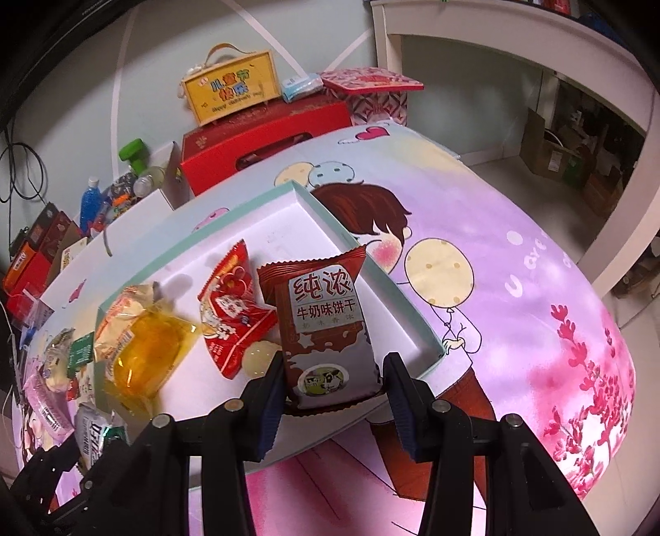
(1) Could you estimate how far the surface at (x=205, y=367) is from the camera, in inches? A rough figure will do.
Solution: Estimated at 7 inches.
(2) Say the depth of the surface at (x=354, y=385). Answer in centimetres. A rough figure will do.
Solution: I'd say 10 centimetres.
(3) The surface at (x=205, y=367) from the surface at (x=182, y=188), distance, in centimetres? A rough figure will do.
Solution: ~44 centimetres
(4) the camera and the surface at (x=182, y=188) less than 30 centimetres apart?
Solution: No.
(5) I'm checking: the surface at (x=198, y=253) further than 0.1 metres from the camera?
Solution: Yes.
